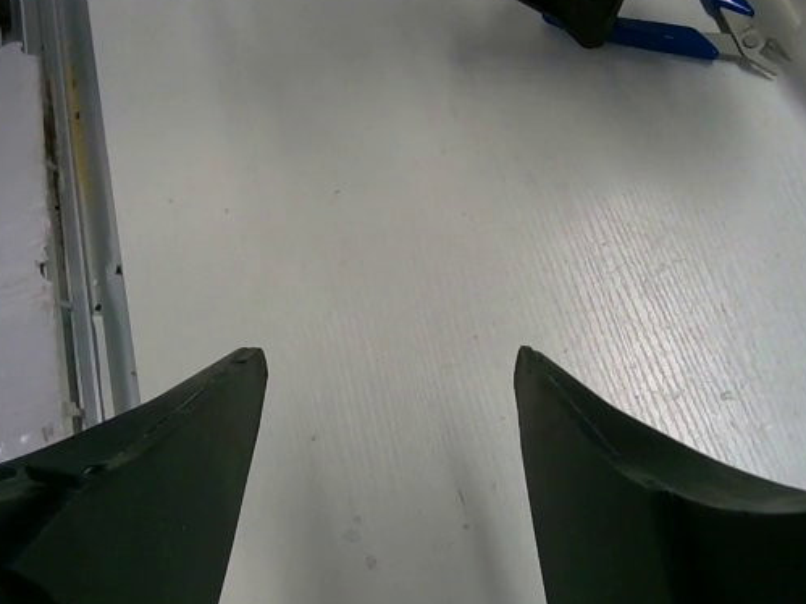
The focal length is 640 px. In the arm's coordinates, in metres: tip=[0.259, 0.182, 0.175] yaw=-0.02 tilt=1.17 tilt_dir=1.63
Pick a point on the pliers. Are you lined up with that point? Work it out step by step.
Pliers: pixel (740, 42)
Where the gripper would land if lowered vertically: (465, 423)
Offset right in the picture ≈ 0.143 m
Offset up in the picture ≈ 0.186 m
Picture right, in the arm's axes = (cos(yaw), sin(yaw)) = (cos(-0.02), sin(-0.02)) = (1.000, -0.020)
Picture up, in the arm's axes = (-sin(yaw), cos(yaw)) = (0.020, 1.000)
Move = offset right × picture right + offset up × picture up = 0.143 × (1.000, -0.020) + 0.186 × (0.020, 1.000) = (0.147, 0.183) m
Goal = tip + move = (0.259, 0.182) + (0.147, 0.183) = (0.406, 0.365) m
Distance to move = √(0.147² + 0.183²) = 0.235 m
Lined up (within 0.02 m)? 0.235 ≥ 0.02, so no
